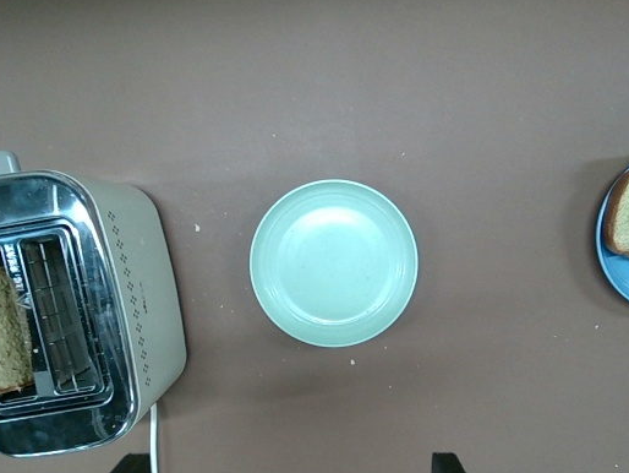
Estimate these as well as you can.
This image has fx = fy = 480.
The plate near <334, 248> measures 20.0 cm across.
The nearer to the camera, of the toaster near <78, 244> and the plate near <334, 248>, is the toaster.
The plate near <334, 248> and the toaster near <78, 244> are 28.4 cm apart.
